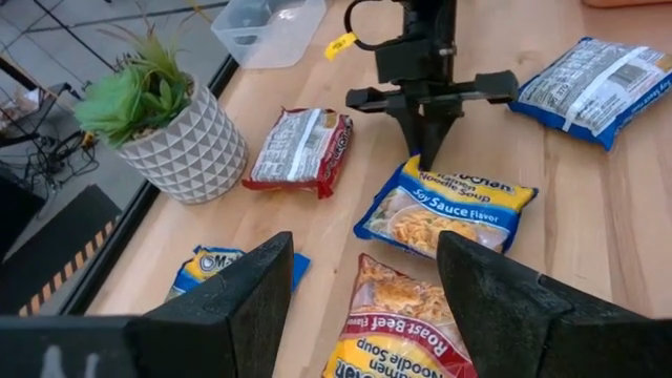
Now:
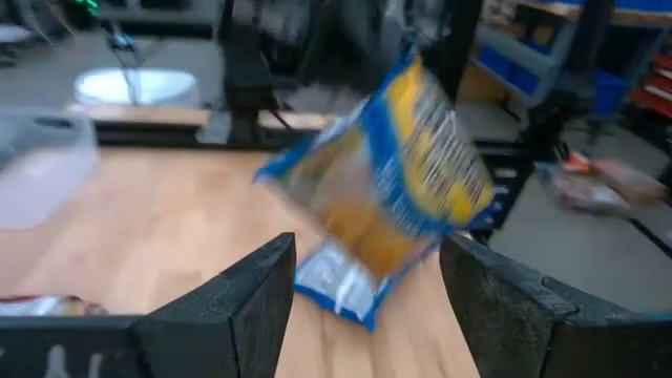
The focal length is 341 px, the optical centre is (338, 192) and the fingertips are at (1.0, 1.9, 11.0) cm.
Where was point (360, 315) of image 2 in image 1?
[596, 133]
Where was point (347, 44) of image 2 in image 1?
out of view
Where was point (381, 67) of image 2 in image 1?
out of view
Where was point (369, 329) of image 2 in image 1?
[604, 146]
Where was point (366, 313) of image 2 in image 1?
[604, 131]
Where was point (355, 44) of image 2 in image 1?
out of view
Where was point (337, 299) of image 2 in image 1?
[568, 116]
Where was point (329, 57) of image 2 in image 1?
out of view
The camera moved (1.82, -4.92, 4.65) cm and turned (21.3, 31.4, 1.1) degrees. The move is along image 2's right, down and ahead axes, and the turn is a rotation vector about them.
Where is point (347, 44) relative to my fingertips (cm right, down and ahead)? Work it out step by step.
Same point in image 1: out of view, so can't triangulate
Depth ≈ 22.1 cm
Right of the camera = (x − centre x) × depth / focal length = (347 − 338) × 22.1 / 341 = 0.6 cm
Down from the camera = (y − centre y) × depth / focal length = (44 − 192) × 22.1 / 341 = -9.6 cm
From the fingertips = (right, down, depth) − fingertips = (0.6, -9.6, 22.1) − (1.0, 1.9, 11.0) = (-0.4, -11.5, 11.1) cm
If I closed now, would that point be between the fingertips? no
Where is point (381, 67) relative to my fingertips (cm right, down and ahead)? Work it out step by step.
Same point in image 1: out of view, so can't triangulate
Depth ≈ 21.0 cm
Right of the camera = (x − centre x) × depth / focal length = (381 − 338) × 21.0 / 341 = 2.6 cm
Down from the camera = (y − centre y) × depth / focal length = (67 − 192) × 21.0 / 341 = -7.7 cm
From the fingertips = (right, down, depth) − fingertips = (2.6, -7.7, 21.0) − (1.0, 1.9, 11.0) = (1.6, -9.6, 10.0) cm
If I closed now, would that point be between the fingertips? no
